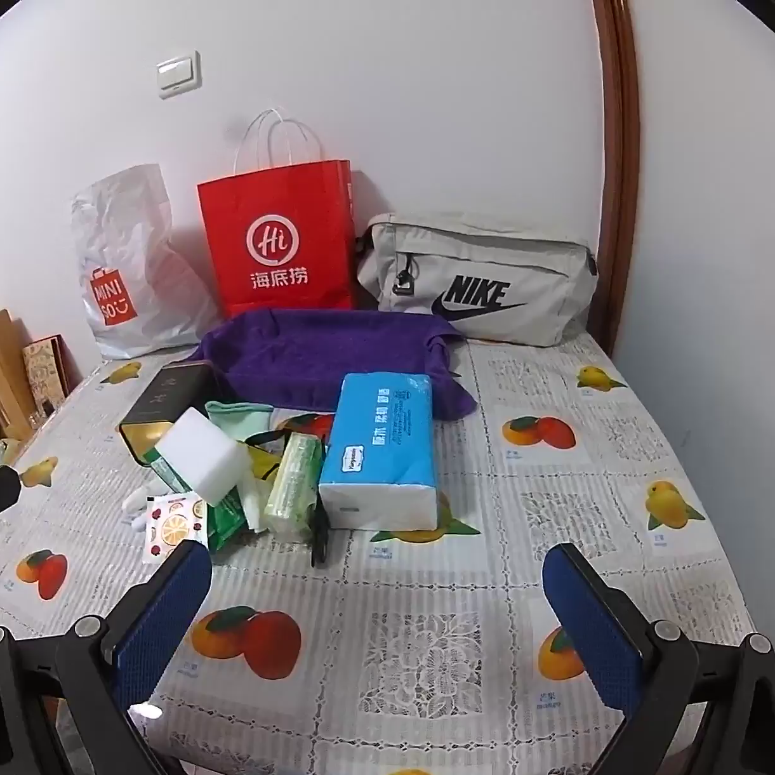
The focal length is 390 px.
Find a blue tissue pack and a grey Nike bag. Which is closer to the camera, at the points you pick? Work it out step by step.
Blue tissue pack: at (377, 480), depth ≈ 28.5 cm
Grey Nike bag: at (497, 279), depth ≈ 51.8 cm
Depths: 28.5 < 51.8
Closer to the camera: blue tissue pack
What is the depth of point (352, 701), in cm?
20.4
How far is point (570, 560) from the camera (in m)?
0.09
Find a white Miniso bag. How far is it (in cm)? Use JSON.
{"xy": [145, 302], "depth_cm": 51.9}
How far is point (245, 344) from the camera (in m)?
0.57
